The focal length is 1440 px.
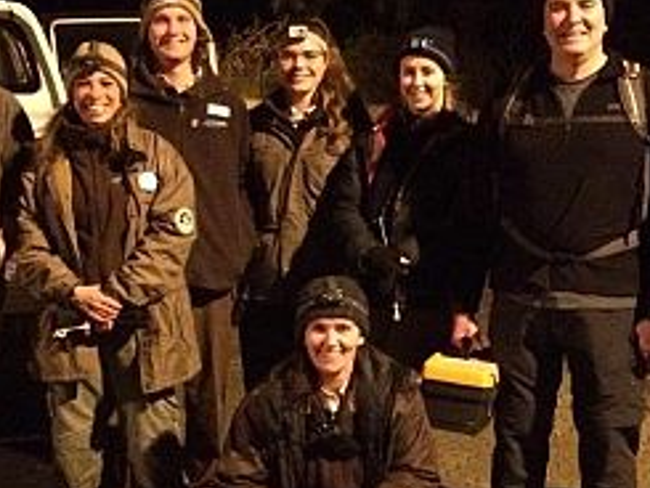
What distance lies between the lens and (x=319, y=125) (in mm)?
4796

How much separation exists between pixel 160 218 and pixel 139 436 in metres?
0.71

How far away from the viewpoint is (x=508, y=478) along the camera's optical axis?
4446mm

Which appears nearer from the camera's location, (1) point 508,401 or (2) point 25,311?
(1) point 508,401

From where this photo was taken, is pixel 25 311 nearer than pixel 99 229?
No

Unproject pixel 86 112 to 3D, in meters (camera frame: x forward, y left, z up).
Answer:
(4.38, 0.73, 0.40)

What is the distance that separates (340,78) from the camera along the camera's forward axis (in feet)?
16.0

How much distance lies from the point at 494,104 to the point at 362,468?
3.81 ft

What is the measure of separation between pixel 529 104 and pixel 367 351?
0.86 m

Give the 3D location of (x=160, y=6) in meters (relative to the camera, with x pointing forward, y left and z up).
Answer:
(4.61, 0.52, 0.76)

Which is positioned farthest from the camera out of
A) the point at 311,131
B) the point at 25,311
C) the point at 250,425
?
the point at 25,311

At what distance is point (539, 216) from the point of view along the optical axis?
417 cm

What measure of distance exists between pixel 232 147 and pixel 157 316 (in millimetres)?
645

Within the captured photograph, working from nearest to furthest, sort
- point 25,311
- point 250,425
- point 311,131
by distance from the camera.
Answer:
point 250,425, point 311,131, point 25,311

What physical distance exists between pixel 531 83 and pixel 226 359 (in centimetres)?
141

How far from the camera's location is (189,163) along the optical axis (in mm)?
4669

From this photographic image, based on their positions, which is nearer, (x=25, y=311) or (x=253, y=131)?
(x=253, y=131)

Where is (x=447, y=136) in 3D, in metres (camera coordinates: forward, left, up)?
(4.50, -0.38, 0.33)

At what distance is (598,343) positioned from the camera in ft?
13.7

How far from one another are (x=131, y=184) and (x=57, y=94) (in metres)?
3.63

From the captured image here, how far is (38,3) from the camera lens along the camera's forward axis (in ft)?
119

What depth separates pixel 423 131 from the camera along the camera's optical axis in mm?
4534

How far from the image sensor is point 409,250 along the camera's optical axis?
4524 mm
